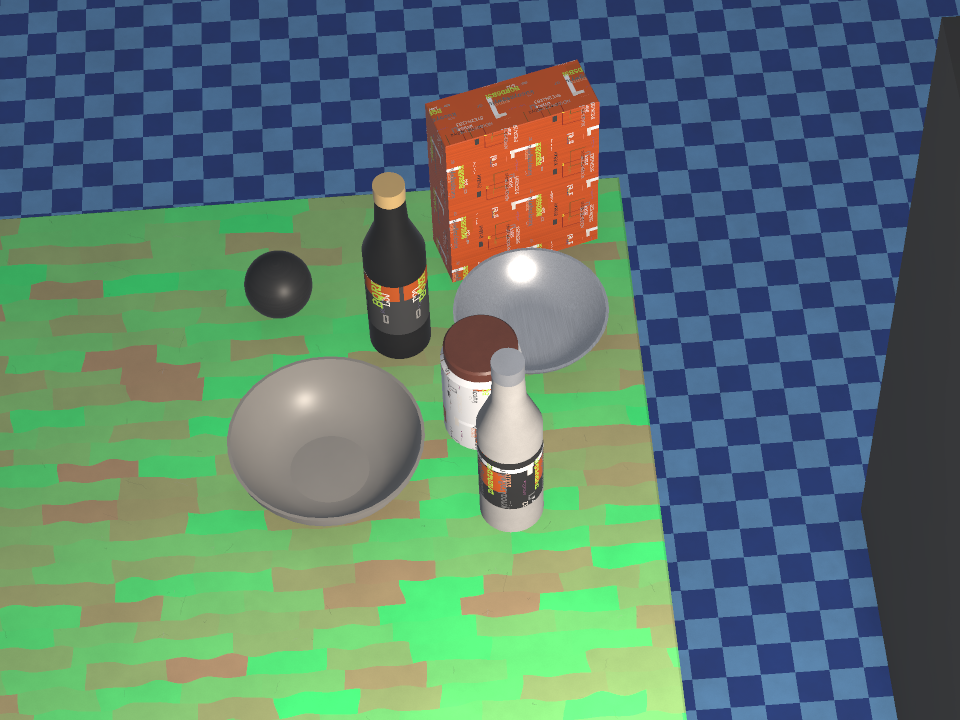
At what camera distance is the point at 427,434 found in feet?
8.630

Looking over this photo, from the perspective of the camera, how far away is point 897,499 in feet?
10.193

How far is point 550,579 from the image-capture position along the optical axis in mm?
2534

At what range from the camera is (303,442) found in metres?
2.623

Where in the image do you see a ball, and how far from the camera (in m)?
(278, 284), 2.664 m

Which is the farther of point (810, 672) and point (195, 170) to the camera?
point (195, 170)

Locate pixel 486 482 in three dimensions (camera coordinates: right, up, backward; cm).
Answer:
(0.6, -11.2, -251.3)

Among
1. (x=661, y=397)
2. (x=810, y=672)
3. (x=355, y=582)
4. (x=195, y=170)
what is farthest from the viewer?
(x=195, y=170)

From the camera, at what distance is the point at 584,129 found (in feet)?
8.584

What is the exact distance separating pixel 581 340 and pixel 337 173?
1.100 m

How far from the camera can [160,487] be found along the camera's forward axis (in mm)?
2603

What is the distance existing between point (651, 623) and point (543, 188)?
44.6cm

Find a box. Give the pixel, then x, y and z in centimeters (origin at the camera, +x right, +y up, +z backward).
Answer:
(514, 166), at (3.3, 18.4, -262.3)

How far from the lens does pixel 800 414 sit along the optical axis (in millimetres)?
3465

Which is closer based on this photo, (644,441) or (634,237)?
(644,441)

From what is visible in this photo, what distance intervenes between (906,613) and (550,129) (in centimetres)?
82.0

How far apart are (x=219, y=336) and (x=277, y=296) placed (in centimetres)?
8.0

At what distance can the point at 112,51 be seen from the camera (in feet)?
12.625

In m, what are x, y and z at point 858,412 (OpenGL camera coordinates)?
(0.475, -0.066, -3.465)
